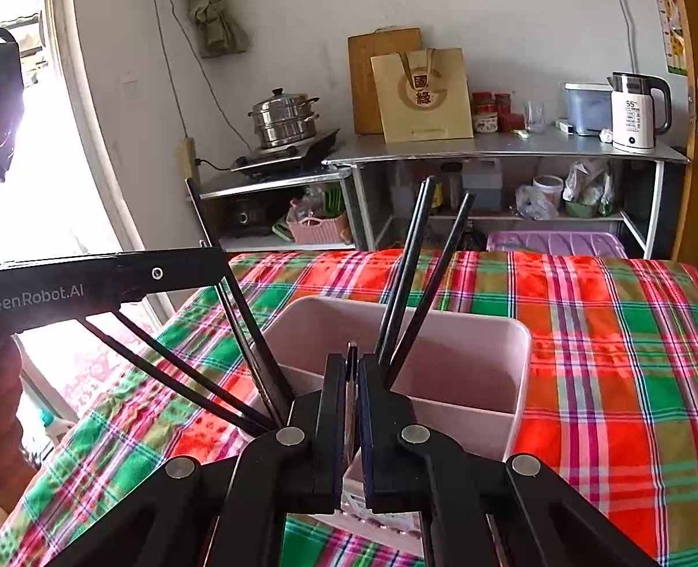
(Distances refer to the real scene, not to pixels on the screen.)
point <131, 102> distance from point <327, 558>: 144 centimetres
lens-to-point <535, 36> distance: 97 centimetres
point <160, 156> distance from point <285, 566>: 140 centimetres
point <284, 340> camera range: 22 centimetres
spatial distance point <284, 340> to point <238, 487>: 16 centimetres
